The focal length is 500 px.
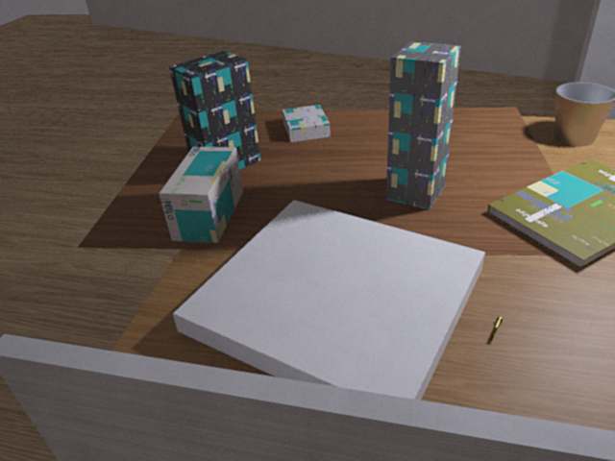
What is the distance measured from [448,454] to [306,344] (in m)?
0.186

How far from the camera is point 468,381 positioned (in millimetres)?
473

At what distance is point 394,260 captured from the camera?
0.576 metres

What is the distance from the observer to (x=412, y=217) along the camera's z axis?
0.690m

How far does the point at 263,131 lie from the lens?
0.943m

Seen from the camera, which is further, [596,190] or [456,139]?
[456,139]

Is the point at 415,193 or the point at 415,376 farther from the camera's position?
the point at 415,193

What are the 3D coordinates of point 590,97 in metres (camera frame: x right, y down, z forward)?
(0.466, -0.219, 0.832)

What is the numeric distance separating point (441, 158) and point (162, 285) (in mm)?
401

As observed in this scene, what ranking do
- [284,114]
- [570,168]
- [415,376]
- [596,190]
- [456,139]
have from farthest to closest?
[284,114], [456,139], [570,168], [596,190], [415,376]

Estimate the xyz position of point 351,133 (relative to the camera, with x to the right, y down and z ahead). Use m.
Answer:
(0.079, -0.176, 0.913)

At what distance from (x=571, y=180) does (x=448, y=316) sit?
353 millimetres

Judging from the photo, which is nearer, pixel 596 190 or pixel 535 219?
pixel 535 219

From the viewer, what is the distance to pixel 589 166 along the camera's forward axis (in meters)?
0.742

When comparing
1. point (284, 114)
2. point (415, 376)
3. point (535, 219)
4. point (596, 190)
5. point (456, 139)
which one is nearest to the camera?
point (415, 376)

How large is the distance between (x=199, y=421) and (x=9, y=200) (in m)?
2.485

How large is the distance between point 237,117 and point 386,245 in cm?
33.4

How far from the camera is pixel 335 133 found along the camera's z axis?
36.11 inches

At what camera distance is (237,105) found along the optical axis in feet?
2.538

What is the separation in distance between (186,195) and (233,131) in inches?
7.67

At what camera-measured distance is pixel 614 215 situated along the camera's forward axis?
2.107 feet

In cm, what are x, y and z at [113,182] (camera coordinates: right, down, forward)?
(-96.2, -23.6, 250.8)

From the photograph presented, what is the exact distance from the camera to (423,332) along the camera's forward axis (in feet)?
1.599
